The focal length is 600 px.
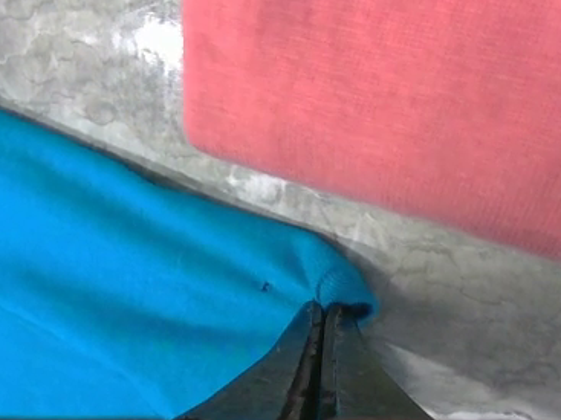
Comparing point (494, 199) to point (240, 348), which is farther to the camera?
point (240, 348)

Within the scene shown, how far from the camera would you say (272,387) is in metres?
0.091

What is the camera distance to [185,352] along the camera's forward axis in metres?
0.179

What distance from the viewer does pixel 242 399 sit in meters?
0.087

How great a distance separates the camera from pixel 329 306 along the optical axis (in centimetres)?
13.9

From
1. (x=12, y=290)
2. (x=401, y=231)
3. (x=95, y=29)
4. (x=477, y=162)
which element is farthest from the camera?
(x=12, y=290)

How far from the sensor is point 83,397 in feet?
0.729

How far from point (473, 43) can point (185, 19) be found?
0.037m

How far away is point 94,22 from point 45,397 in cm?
15.1

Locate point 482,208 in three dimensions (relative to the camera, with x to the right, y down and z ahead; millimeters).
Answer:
(23, 0, 68)

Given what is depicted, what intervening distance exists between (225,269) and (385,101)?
100mm

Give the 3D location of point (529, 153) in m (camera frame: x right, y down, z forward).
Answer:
(0.027, -0.006, 0.062)

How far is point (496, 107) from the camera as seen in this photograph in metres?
0.062

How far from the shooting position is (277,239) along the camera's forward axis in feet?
0.491

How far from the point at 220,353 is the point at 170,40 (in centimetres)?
8.5

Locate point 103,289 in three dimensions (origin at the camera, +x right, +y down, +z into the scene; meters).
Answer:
(-0.054, 0.024, 0.189)

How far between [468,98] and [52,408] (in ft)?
0.728

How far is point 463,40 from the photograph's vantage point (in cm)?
6.2

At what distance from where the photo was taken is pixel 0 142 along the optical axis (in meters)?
0.185

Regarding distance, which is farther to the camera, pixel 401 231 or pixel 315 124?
pixel 401 231

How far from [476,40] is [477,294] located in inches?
3.23

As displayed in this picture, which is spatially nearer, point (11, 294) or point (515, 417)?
point (515, 417)

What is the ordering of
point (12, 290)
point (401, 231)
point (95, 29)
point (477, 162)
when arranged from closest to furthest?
point (477, 162)
point (401, 231)
point (95, 29)
point (12, 290)
